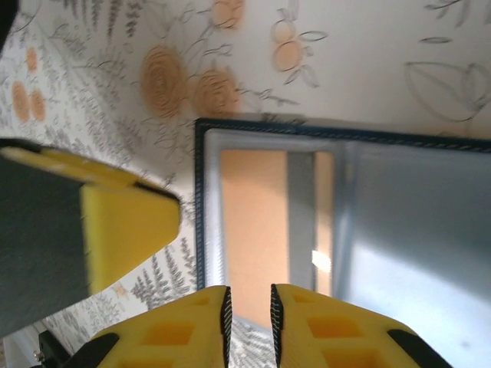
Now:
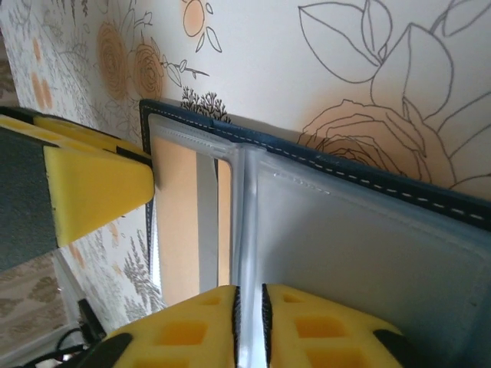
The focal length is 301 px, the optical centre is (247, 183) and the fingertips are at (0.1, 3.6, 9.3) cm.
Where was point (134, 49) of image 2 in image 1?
[199, 74]
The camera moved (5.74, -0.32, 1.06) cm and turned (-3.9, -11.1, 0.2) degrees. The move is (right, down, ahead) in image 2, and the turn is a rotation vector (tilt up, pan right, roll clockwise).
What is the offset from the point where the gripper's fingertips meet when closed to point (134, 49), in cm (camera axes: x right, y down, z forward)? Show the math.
Same point in image 1: (199, 74)
Lens distortion: small
Corrected for the turn = (199, 74) rotated by (3.9, 11.1, -0.2) degrees = (257, 52)
Parallax in x = 257 - 134 = 123 px
Pixels from centre = 257 - 247 = 10 px
Depth = (focal length × move right - pixels from centre × move ahead) / parallax = (301 × 5.74 - 10 × 1.06) / 123 = (1727.74 - 10.6) / 123 = 1717.14 / 123 = 14.0 cm
Right of the camera = (x - centre x) × depth / focal length = (134 - 247) × 14.0 / 301 = -5.3 cm
Down from the camera = (y - centre y) × depth / focal length = (49 - 183) × 14.0 / 301 = -6.2 cm
From the fingertips = (right, down, depth) - fingertips = (-5.3, -6.2, 14.0) - (0.1, 3.6, 9.3) = (-5.4, -9.8, 4.7) cm
Between the fingers? no
